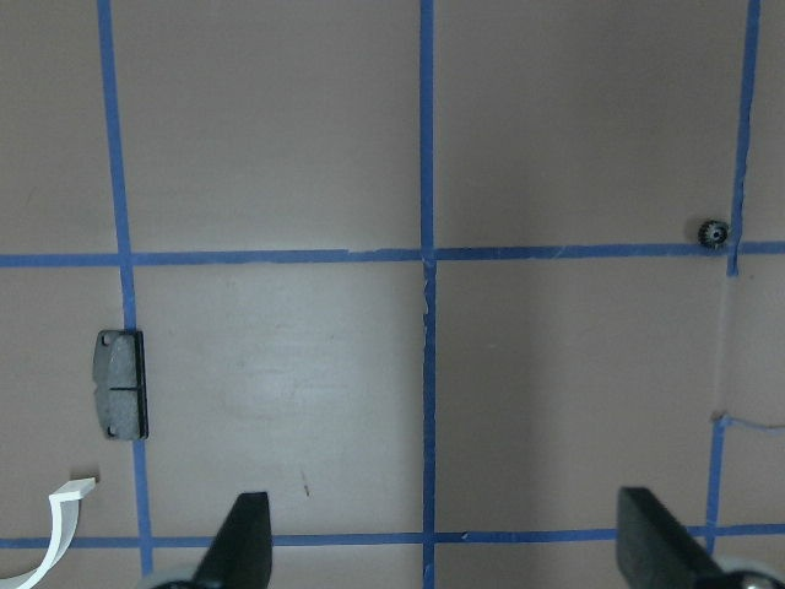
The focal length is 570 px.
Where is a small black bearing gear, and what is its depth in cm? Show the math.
Position in the image: (713, 236)
Opposite edges: (698, 234), (729, 234)
Span in the image = 729 − 698 = 31 px
True span ≈ 2.3 cm
Depth = focal length × true span / span in the image = 570 × 2.3 / 31 = 42.3 cm
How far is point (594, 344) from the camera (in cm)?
46.1
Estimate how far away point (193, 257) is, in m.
0.444
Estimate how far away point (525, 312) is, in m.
0.455
